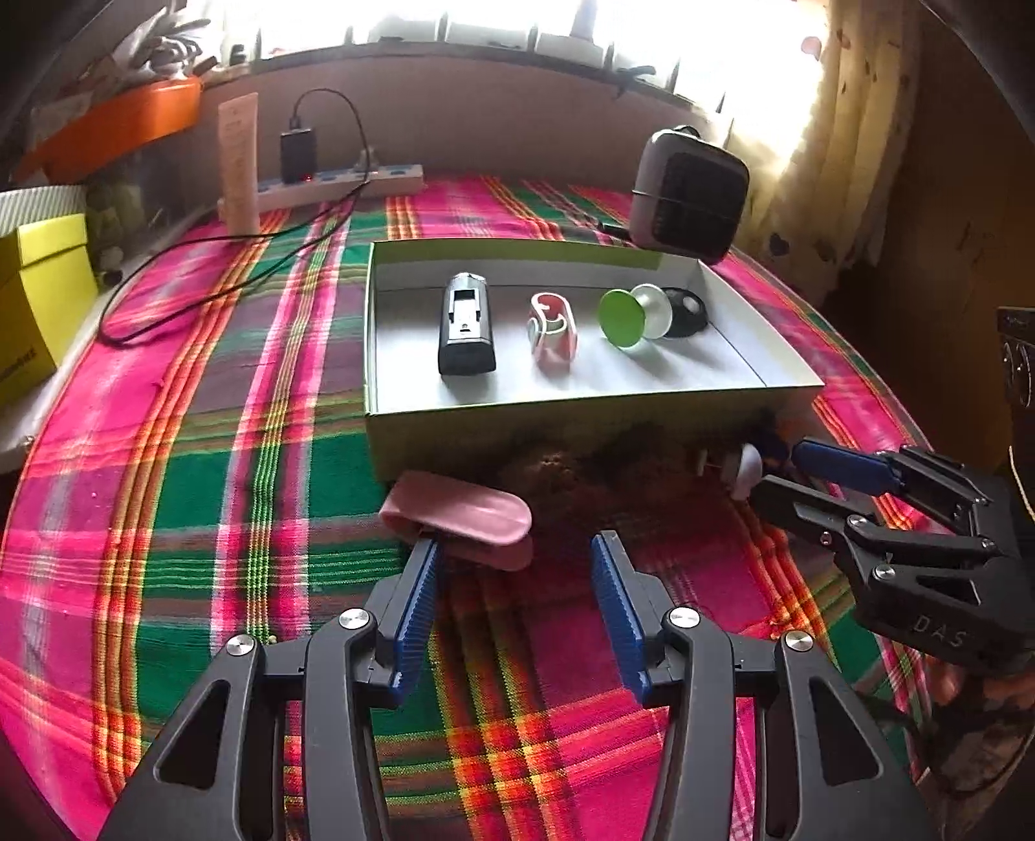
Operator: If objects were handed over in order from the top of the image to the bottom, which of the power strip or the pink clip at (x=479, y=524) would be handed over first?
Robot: The power strip.
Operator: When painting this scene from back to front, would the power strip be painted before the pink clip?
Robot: Yes.
